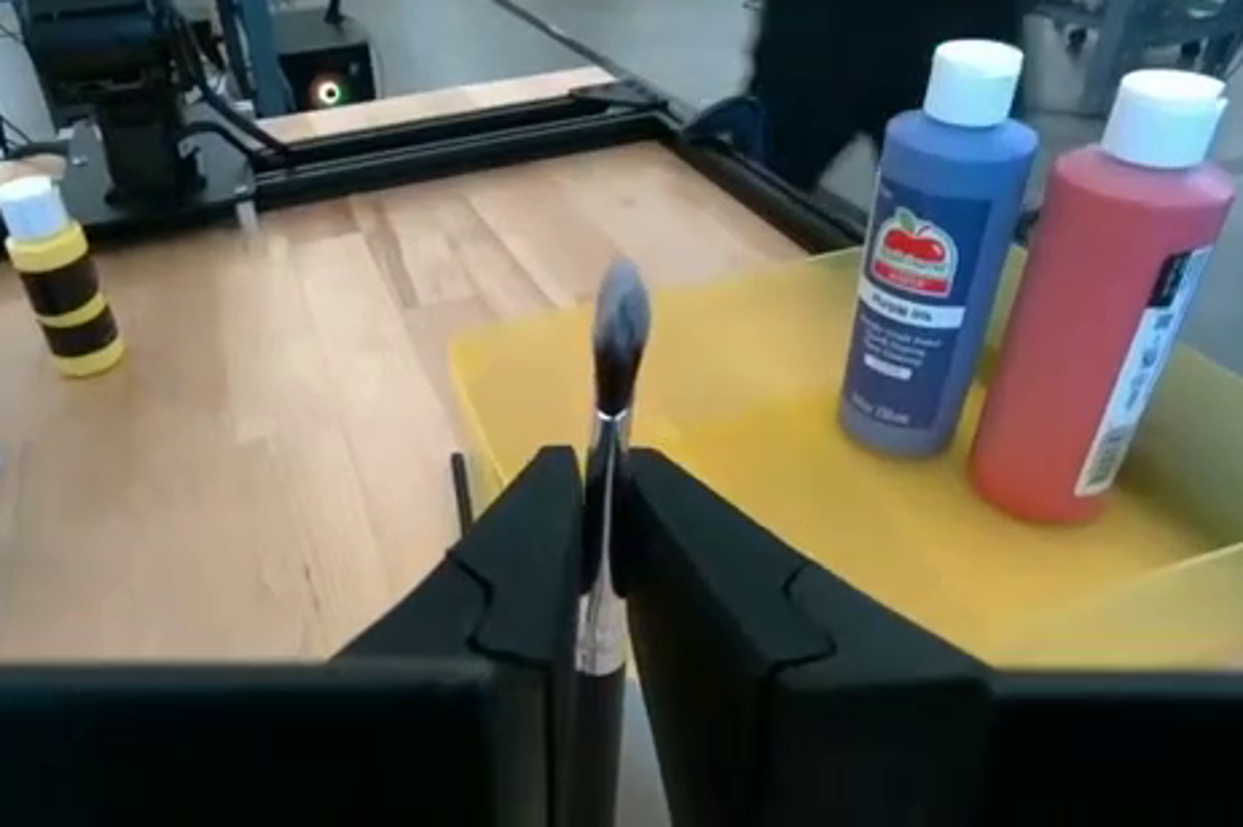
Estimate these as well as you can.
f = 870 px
Length of the small red bottle at <1139, 197>?
A. 10.1 centimetres B. 16.4 centimetres
B.
From the camera, how far is the white cap at <1163, 119>?
A. 141.0 centimetres B. 79.8 centimetres C. 45.1 centimetres D. 25.5 centimetres
D.
